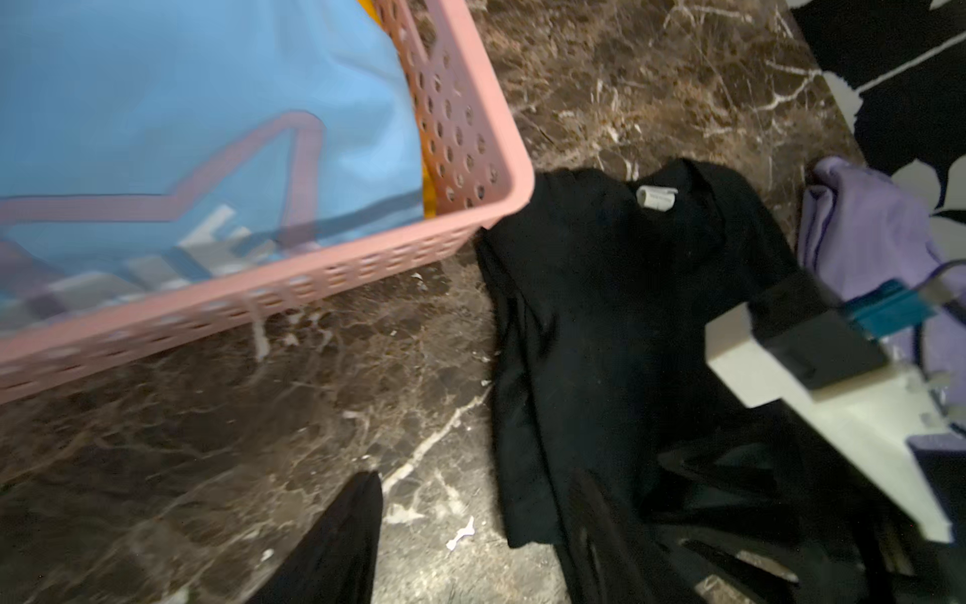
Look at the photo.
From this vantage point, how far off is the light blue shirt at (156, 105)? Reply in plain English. About 0.148 metres from the camera.
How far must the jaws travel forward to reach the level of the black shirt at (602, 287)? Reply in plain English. About 0.155 metres.
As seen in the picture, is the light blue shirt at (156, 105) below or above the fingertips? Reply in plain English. The light blue shirt at (156, 105) appears above the fingertips in the picture.
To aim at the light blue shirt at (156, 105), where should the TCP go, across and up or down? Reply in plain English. Slide 0.140 metres to the left and 0.090 metres up.
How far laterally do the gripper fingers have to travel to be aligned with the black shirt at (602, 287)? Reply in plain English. About 0.090 metres to the right, I think.
